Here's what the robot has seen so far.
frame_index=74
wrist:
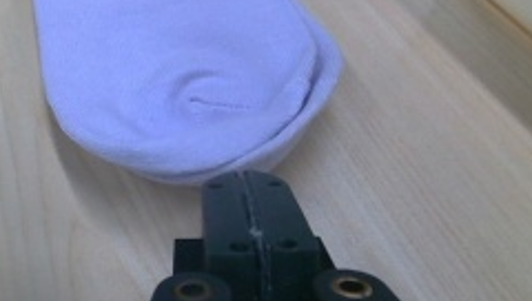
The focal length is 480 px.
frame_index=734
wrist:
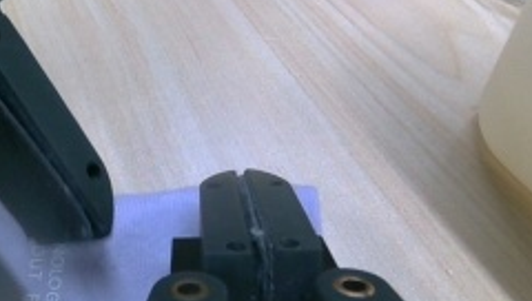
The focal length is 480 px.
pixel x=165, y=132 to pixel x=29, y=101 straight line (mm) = 88
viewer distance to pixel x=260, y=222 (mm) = 71
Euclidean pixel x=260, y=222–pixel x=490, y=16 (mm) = 155
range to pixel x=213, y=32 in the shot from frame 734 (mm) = 189
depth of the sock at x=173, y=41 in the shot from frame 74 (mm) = 151
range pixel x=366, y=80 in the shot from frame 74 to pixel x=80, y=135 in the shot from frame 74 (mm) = 90
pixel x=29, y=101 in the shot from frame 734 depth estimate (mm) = 73
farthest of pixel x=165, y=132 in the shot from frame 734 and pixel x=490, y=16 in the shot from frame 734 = pixel x=490, y=16 in the shot from frame 734
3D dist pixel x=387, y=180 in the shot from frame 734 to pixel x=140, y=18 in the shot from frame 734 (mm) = 116
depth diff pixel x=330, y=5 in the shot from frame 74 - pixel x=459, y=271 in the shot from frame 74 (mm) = 49
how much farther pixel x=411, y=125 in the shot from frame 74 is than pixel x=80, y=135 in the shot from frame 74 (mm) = 28
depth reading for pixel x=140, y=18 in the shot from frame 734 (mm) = 194
